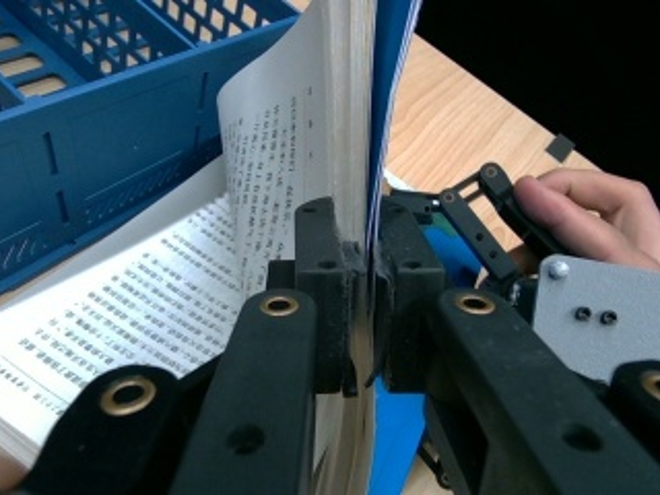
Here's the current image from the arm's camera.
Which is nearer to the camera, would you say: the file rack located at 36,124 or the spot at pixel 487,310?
the spot at pixel 487,310

